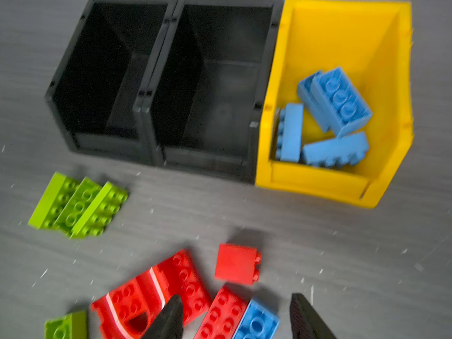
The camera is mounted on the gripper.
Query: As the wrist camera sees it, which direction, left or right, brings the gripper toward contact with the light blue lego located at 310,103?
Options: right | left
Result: right
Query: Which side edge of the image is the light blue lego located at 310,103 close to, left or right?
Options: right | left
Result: right
